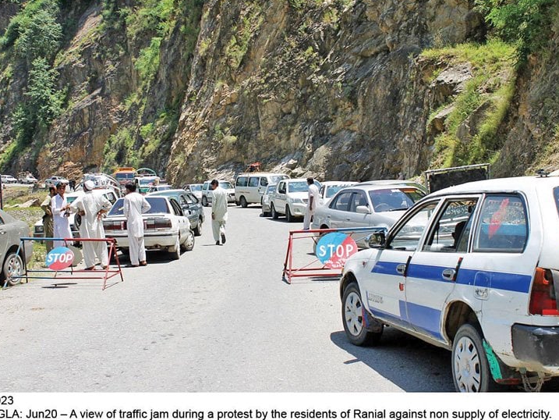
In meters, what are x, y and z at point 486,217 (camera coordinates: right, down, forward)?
(1.71, 0.06, 5.40)

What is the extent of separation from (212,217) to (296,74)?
27029 millimetres

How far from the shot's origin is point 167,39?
62.6 m

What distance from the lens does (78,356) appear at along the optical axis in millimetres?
7167

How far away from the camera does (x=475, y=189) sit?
5.68m

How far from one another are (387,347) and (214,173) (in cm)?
4174

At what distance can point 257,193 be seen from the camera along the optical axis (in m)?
35.5

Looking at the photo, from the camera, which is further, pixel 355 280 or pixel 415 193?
pixel 415 193

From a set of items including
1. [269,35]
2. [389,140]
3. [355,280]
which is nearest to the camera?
[355,280]

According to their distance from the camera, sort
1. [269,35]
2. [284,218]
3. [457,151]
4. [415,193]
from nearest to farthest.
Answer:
1. [415,193]
2. [457,151]
3. [284,218]
4. [269,35]

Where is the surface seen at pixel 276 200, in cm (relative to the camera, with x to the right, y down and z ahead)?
(-13, -42, 2771)

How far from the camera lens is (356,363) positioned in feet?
22.3

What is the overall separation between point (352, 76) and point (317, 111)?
11.4ft

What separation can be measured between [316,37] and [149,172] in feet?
68.5

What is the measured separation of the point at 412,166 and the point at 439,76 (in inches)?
162

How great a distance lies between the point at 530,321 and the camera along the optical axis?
181 inches

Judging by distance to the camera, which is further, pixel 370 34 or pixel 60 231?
pixel 370 34

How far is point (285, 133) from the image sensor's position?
43916mm

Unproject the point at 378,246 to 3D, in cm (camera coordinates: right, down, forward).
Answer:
(107, 39, 700)

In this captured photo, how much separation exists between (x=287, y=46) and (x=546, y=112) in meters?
29.5

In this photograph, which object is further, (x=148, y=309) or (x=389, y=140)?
(x=389, y=140)

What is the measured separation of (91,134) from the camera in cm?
6723

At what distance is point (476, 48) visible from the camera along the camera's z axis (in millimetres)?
29045
